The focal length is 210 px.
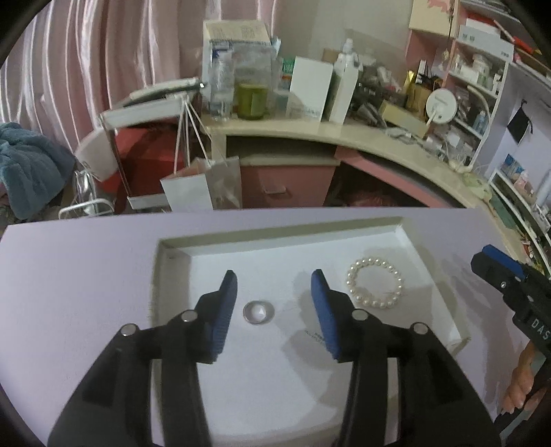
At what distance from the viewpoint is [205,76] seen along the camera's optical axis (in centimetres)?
44.7

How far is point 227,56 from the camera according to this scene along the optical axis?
0.373 m

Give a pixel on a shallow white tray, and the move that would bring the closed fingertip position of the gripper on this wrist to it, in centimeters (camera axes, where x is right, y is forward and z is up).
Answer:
[172, 275], offset (-9.5, 4.6, -1.3)

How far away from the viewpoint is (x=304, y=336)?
0.161 metres

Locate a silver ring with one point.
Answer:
(258, 312)

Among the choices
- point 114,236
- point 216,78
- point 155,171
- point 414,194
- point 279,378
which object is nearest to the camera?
point 279,378

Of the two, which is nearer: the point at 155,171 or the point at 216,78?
the point at 216,78

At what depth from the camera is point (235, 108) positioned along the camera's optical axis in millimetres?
492

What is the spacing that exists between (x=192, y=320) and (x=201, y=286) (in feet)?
0.379

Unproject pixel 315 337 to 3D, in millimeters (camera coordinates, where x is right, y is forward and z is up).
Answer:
(35, 161, -97)

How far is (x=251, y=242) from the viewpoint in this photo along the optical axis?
0.695 ft

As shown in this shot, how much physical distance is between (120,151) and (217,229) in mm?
415

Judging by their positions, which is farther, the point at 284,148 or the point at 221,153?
the point at 284,148

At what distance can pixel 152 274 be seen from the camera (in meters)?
0.152

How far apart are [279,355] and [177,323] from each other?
11.2cm

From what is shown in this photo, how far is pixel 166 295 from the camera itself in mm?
158

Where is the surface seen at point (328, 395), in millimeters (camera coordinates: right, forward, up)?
(43, 125, -138)

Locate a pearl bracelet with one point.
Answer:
(374, 287)

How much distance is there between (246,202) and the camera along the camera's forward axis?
2.109 feet

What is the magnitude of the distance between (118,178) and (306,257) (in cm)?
52.1
